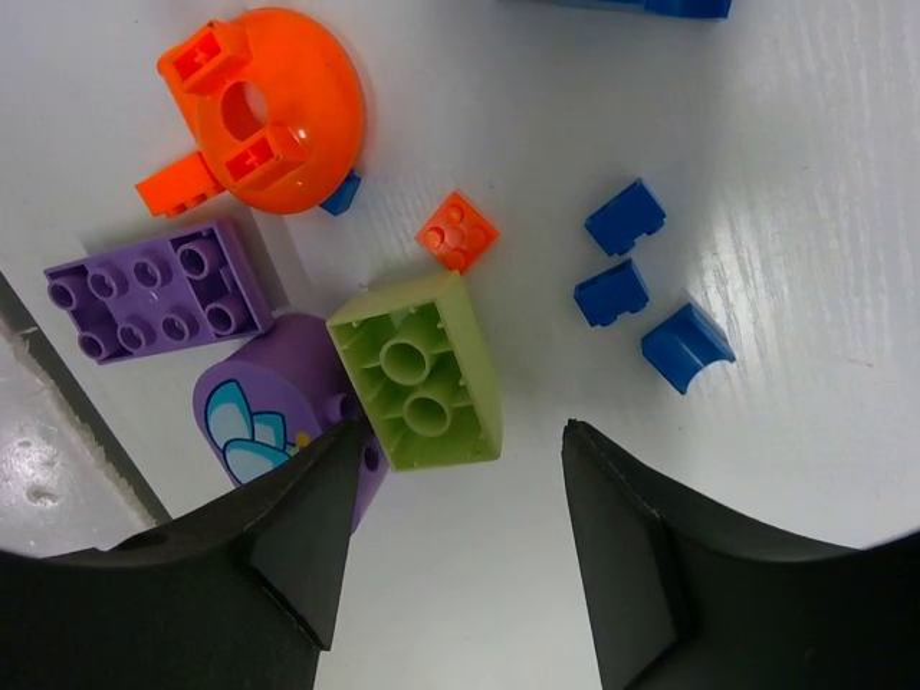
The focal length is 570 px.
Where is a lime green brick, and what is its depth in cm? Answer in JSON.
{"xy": [407, 338], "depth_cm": 13.8}
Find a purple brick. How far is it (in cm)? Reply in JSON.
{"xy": [180, 291], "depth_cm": 15.1}
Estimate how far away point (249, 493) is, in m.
0.095
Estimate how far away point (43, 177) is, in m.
0.167
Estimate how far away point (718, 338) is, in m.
0.140
